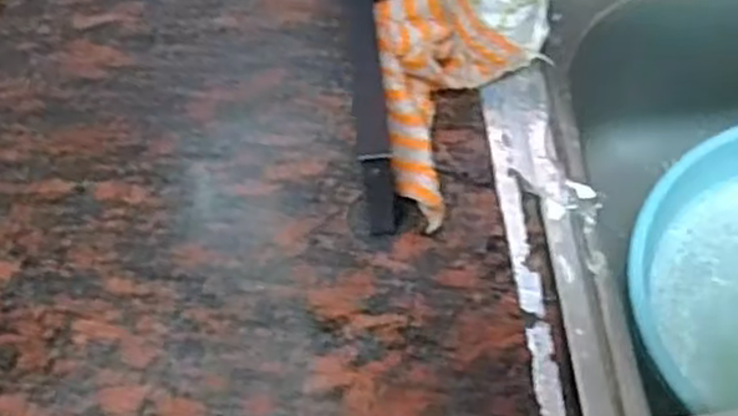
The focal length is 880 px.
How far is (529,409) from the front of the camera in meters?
0.422

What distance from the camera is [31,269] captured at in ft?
1.553

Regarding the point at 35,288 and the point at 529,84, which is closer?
the point at 35,288

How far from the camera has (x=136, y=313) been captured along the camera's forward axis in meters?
0.457

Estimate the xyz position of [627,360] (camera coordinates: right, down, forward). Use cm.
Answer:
(13.3, 7.8, 44.3)

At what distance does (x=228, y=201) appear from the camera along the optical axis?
486mm

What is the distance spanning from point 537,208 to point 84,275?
9.46 inches

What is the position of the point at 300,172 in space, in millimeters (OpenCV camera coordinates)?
(-37, -20, 492)

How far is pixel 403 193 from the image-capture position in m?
0.449

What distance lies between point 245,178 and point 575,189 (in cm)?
18.1

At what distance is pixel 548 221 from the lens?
1.539ft

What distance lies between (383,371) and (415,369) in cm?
1.5

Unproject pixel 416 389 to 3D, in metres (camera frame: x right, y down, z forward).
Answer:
(0.024, 0.088, 0.431)

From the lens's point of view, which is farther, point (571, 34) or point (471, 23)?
point (571, 34)

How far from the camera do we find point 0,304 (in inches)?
18.25

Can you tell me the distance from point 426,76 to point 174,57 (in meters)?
0.160

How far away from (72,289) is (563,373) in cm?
25.2

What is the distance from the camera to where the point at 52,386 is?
0.443m

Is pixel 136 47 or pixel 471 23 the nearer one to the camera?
pixel 471 23

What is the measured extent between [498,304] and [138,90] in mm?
246

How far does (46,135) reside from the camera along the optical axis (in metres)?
0.514
